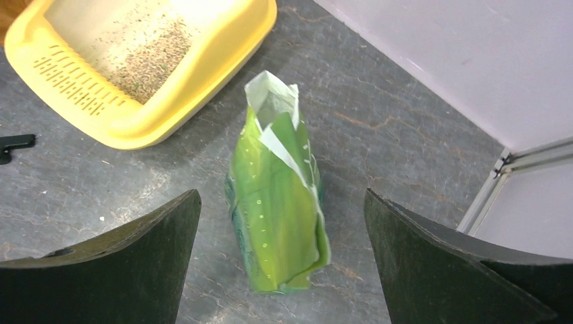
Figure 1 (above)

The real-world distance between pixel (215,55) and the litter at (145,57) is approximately 177 mm.
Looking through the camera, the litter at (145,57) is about 501 mm away.
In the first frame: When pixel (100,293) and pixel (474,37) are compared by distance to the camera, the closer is pixel (100,293).
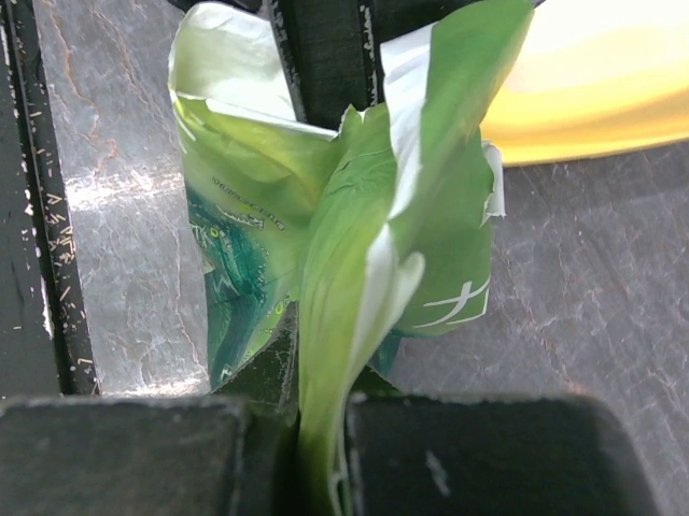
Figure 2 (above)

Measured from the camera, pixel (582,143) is 331 mm away.
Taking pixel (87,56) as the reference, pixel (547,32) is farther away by 88 mm.
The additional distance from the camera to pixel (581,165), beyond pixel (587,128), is 111 mm.
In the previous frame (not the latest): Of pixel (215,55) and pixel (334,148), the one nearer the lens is pixel (215,55).
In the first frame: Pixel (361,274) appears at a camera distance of 469 mm.
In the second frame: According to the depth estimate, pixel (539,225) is 412 mm from the camera.
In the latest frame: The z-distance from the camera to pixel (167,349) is 333 mm.
